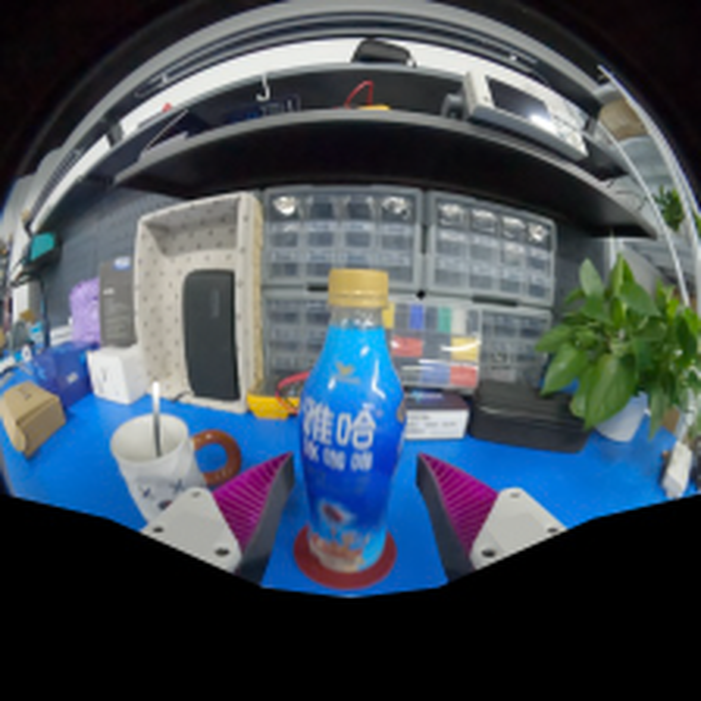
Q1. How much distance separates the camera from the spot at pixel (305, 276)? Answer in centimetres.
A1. ~45.4 cm

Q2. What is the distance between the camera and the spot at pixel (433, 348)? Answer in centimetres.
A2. ~40.9 cm

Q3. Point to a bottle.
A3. (348, 424)

